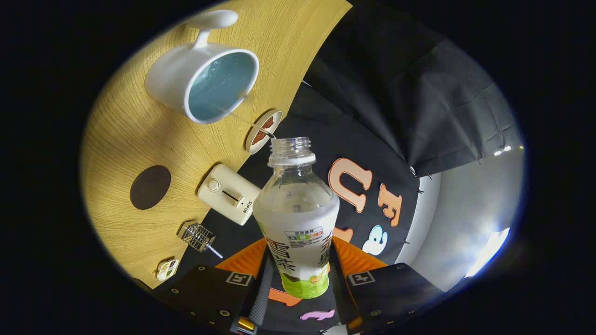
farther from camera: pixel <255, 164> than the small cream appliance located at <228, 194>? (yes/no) yes
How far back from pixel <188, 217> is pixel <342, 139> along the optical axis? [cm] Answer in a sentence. I'd say 51.3 cm.
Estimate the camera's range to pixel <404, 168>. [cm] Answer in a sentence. It's roughly 104.3 cm from the lens.
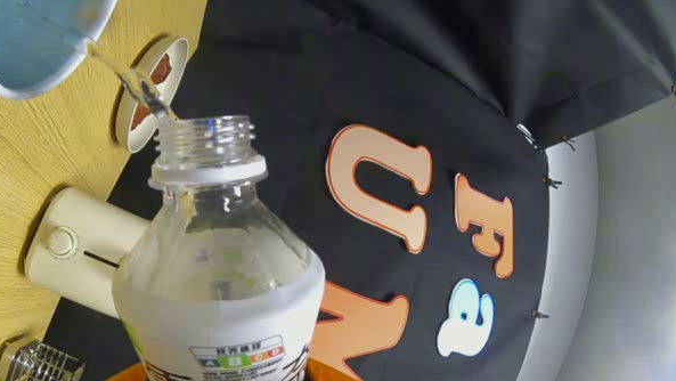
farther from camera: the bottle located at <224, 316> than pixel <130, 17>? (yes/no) no
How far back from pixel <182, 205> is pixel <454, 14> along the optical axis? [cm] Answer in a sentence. I'd say 79.5 cm.
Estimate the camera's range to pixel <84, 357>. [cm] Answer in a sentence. It's roughly 43.1 cm from the lens.
